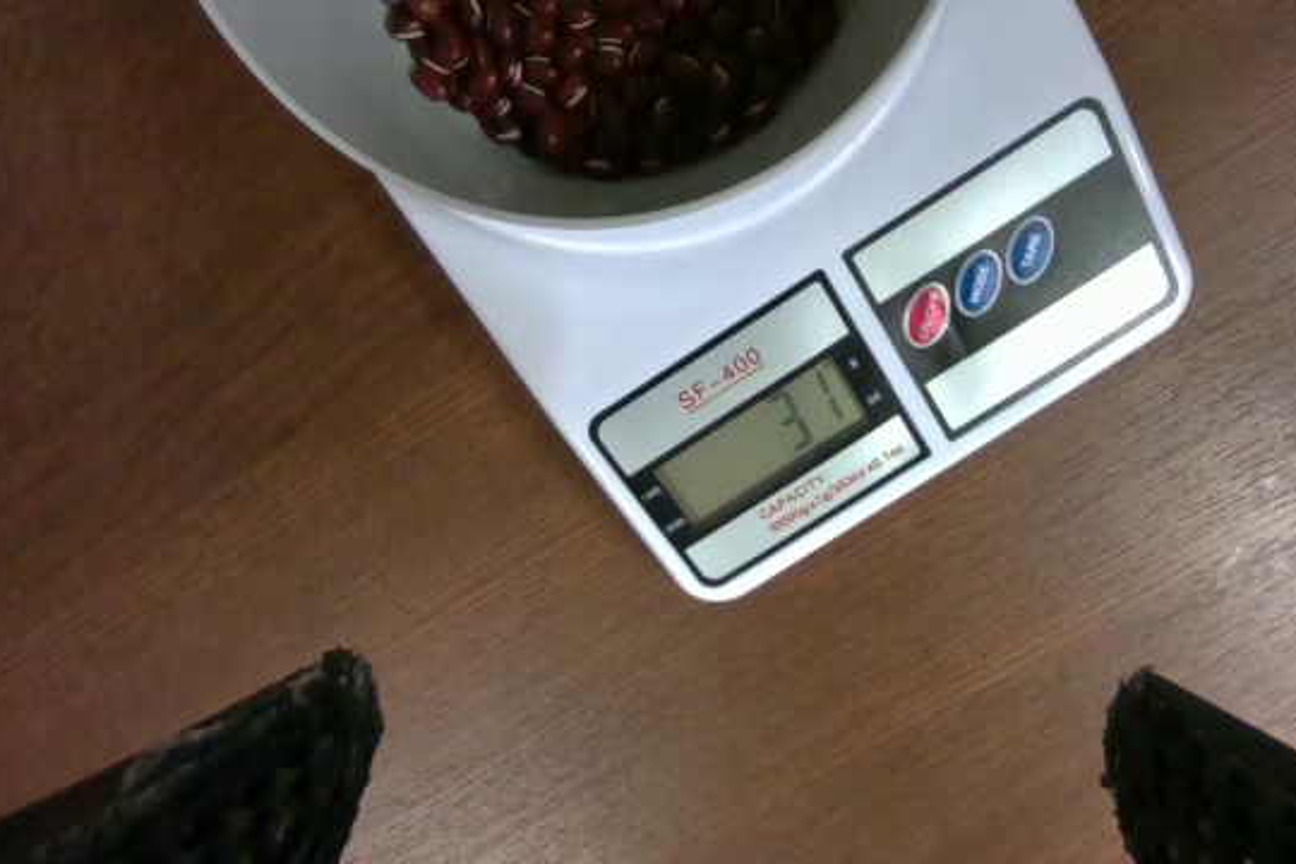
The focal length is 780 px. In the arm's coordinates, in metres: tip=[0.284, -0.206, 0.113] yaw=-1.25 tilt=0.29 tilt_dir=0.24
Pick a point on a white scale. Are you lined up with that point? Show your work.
White scale: pixel (774, 356)
Going straight down, the gripper lands at: (743, 496)
Offset right in the image ~ 0.007 m
Offset up in the image ~ 0.037 m
Image right, in the arm's axes = (cos(yaw), sin(yaw)) = (cos(-1.25), sin(-1.25)) = (0.315, -0.949)
Image up, in the arm's axes = (-sin(yaw), cos(yaw)) = (0.949, 0.315)
Move = offset right * image right + offset up * image up = 0.007 * (0.315, -0.949) + 0.037 * (0.949, 0.315) = (0.037, 0.005) m
New position = tip + move = (0.284, -0.206) + (0.037, 0.005) = (0.321, -0.201) m
Length of the move = sqrt(0.037**2 + 0.005**2) = 0.037 m
Lined up (within 0.02 m)? 0.037 >= 0.02, so no
